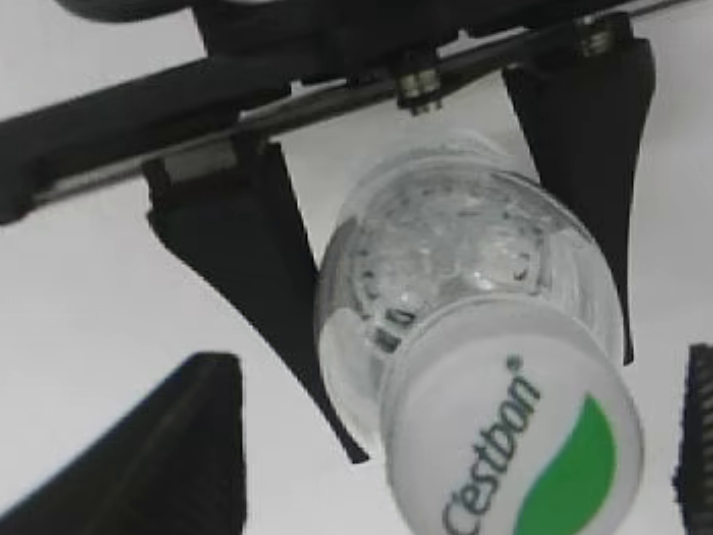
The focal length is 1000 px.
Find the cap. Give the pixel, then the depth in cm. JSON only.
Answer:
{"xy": [516, 458], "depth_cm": 11.7}

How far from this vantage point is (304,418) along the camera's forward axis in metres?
0.301

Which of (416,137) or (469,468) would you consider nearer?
(469,468)

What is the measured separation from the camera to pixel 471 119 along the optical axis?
0.936 ft

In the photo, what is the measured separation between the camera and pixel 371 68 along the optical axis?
177mm

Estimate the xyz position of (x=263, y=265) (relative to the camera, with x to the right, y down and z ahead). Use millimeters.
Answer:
(-17, 0, 194)

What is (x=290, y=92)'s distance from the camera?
19.7cm

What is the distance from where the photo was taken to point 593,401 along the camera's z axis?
11.7cm

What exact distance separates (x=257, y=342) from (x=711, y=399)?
8.05 inches

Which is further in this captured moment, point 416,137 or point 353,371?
point 416,137

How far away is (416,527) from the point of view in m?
0.120

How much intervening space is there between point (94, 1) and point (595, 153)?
10.1cm

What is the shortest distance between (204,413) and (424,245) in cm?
7.3

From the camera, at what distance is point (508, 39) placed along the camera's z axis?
0.192 metres

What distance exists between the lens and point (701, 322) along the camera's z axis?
287 mm

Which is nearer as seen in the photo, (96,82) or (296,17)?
(296,17)

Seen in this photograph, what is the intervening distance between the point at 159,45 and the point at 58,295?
0.255 feet

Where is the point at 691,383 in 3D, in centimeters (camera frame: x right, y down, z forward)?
(3.9, 1.4, 11.3)
